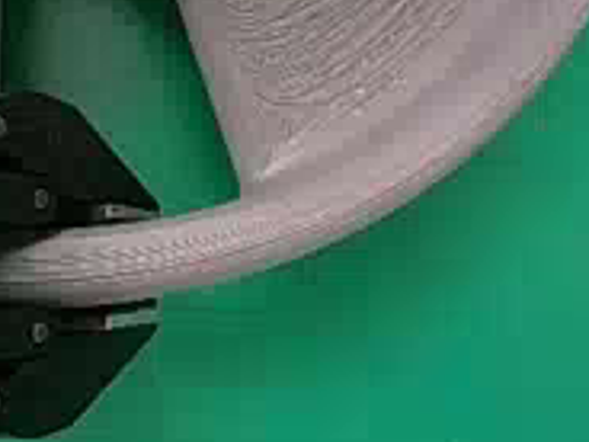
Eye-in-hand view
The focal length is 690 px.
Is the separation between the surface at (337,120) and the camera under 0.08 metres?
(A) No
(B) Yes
A
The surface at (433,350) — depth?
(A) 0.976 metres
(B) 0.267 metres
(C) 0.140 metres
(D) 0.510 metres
B
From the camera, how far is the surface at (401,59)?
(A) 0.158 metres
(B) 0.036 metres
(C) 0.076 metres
A
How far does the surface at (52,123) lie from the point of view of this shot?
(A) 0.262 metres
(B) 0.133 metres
B
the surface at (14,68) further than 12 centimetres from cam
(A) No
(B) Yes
B
